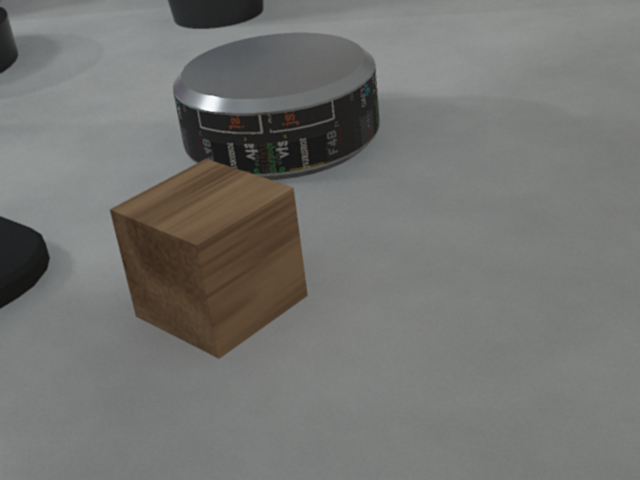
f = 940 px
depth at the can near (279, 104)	36 cm
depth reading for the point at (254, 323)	29 cm
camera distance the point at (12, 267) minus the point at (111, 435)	6 cm
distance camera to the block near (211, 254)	26 cm
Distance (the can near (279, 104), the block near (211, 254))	11 cm
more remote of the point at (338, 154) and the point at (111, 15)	The point at (111, 15)
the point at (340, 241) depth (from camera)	33 cm
